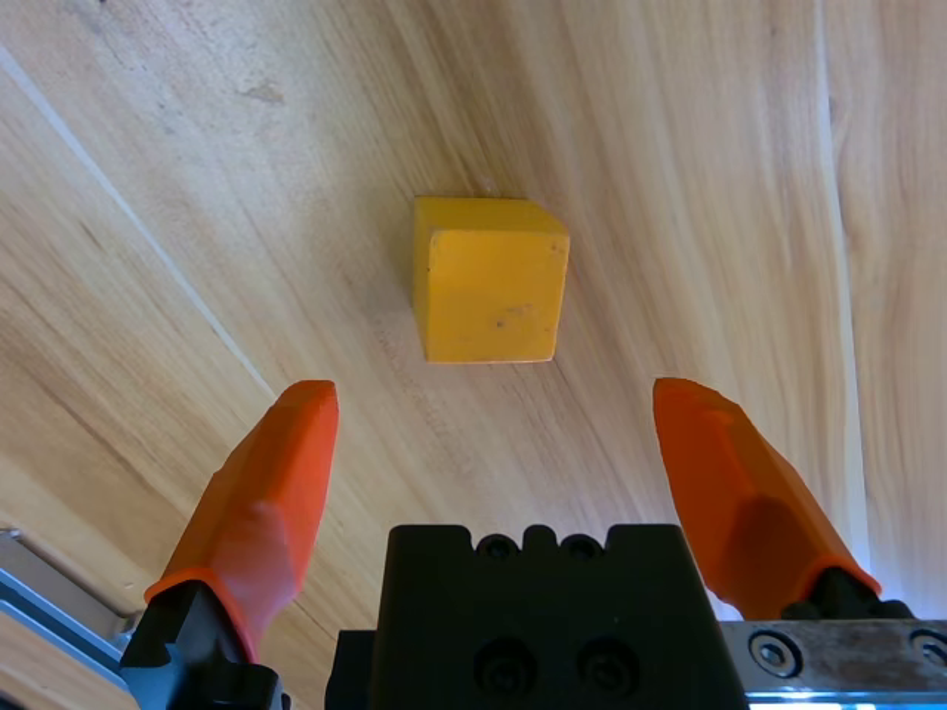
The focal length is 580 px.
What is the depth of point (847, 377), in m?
0.258
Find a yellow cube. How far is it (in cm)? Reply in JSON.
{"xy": [489, 280], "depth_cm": 16.2}
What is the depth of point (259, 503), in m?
0.100
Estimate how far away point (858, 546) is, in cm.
32.4
